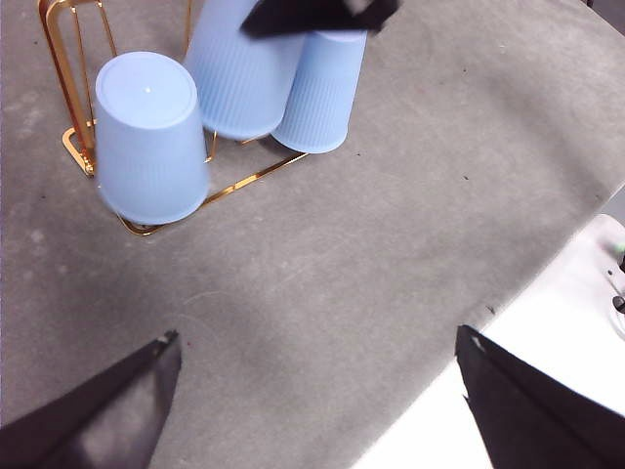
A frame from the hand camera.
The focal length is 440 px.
Relative to the gripper, the cup near (150, 144) is on the left.
The approach-axis offset between the TCP and the cup near (150, 144) is 163 mm.
In the eye-in-hand camera, the up/down gap between the gripper's aim and the cup near (150, 144) is 29 mm up.
